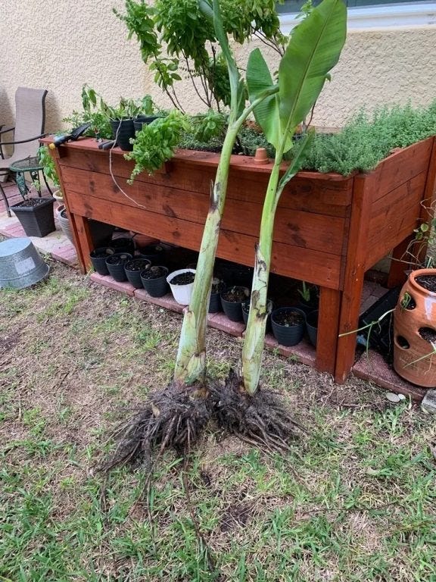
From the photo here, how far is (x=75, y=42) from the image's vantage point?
4.95 meters

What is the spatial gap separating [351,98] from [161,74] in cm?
134

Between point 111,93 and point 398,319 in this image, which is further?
point 111,93

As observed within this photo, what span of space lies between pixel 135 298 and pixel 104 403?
120 centimetres

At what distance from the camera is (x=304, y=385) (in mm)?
2441

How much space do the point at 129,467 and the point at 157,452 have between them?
145mm

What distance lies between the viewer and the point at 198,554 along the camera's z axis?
167 centimetres

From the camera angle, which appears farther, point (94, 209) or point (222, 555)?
point (94, 209)

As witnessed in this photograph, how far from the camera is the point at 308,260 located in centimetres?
227

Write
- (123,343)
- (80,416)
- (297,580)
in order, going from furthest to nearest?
(123,343) → (80,416) → (297,580)

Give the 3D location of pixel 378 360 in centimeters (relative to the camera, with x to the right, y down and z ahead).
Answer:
(93, 40, 251)

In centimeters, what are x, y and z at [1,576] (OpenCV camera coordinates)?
(-84, 110, 167)

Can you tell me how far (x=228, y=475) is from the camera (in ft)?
6.45

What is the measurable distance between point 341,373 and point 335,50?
5.21ft

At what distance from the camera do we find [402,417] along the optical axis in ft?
7.15

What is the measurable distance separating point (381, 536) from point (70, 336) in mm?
2326

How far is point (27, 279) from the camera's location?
12.6ft

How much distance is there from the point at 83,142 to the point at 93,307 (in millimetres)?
1266

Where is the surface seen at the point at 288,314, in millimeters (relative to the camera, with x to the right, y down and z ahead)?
(450, 152, 2748)

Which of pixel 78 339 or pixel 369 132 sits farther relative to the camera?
pixel 78 339

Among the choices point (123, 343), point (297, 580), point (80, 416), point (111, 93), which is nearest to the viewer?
point (297, 580)

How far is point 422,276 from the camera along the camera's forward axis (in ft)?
7.74

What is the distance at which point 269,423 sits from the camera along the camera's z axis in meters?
2.05
